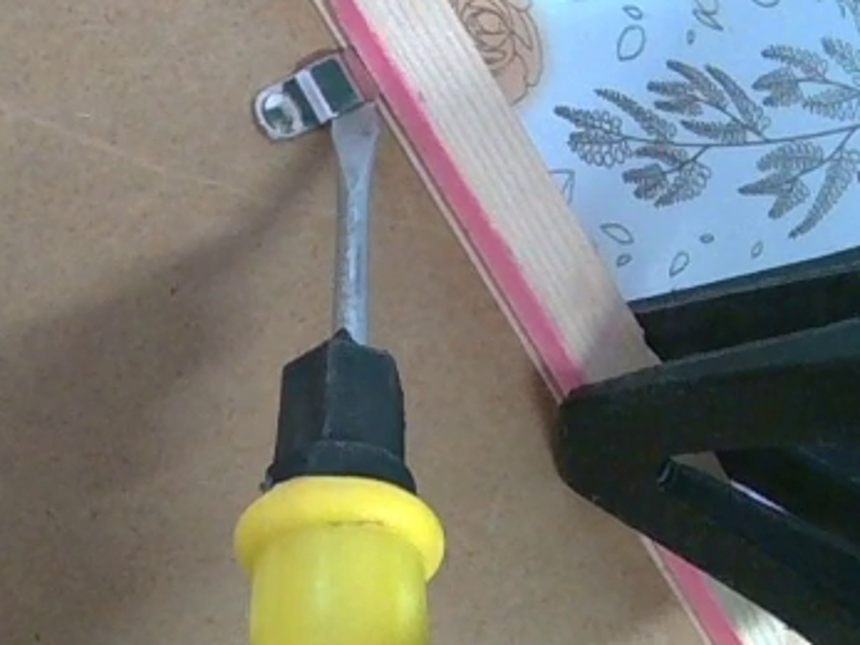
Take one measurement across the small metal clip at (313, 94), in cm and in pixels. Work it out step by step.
Physical size ~ 1.5 cm
Endpoints: (260, 125), (348, 75)
Size in pixels = sqrt((348 - 260)**2 + (125 - 75)**2) = 101 px
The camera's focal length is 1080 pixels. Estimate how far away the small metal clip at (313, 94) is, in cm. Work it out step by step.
Distance from the camera = focal length * physical size / size in pixels = 1080 * 1.5 / 101 = 16.0 cm
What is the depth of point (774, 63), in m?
0.208
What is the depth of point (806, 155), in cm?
20.8
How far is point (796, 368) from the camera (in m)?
0.124
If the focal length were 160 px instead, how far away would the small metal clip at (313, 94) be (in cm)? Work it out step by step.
Distance from the camera = focal length * physical size / size in pixels = 160 * 1.5 / 101 = 2.4 cm
